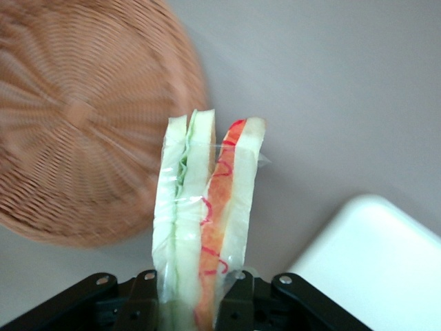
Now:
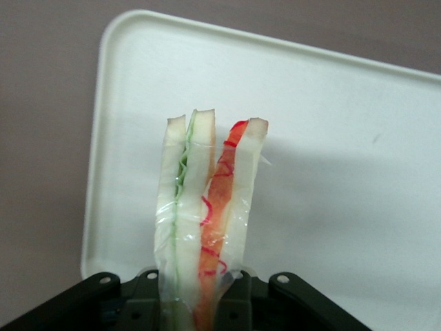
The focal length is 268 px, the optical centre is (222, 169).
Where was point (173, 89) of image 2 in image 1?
[368, 238]
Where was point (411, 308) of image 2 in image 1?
out of view
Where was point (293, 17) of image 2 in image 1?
out of view
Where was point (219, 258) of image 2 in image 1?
moved
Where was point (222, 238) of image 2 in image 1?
moved
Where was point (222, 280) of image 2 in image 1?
moved
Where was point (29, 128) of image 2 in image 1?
[256, 220]
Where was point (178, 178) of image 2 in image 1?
moved
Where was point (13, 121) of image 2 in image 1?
hidden
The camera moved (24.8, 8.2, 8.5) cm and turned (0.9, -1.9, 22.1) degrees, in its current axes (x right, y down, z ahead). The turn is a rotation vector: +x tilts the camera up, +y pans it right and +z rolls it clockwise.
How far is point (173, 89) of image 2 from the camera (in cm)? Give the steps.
Same point in image 1: (368, 238)
Lens distortion: small
With the camera's turn undone = (368, 238) rotated by (-0.9, 1.9, -22.1) degrees = (396, 181)
Parallax in x = 396 - 173 = 223 px
Pixels from centre = 396 - 222 = 174 px
Depth = (focal length · move right - pixels from centre · move ahead) / parallax = (268 · 24.8 - 174 · 8.5) / 223 = (6646.4 - 1479) / 223 = 5167.4 / 223 = 23.2 cm
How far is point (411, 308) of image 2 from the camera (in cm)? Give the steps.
Same point in image 1: out of view, so can't triangulate
Estimated depth ≈ 27.4 cm
